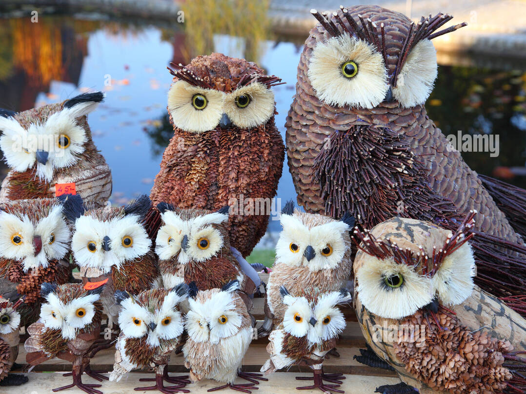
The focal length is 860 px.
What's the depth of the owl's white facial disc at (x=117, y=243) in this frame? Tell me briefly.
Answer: Around 99.5 cm.
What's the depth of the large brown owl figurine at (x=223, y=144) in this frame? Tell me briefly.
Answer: Roughly 106.0 cm from the viewpoint.
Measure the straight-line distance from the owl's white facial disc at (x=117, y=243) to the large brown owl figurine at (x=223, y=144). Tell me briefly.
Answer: Straight line: 18.4 cm.
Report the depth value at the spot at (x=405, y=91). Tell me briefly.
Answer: Depth: 103.5 cm.
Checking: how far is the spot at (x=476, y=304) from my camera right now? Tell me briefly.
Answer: Somewhere near 96.7 cm.
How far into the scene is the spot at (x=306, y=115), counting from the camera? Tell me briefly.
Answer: 106.6 cm.
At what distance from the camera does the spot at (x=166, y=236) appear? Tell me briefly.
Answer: Close to 101.2 cm.
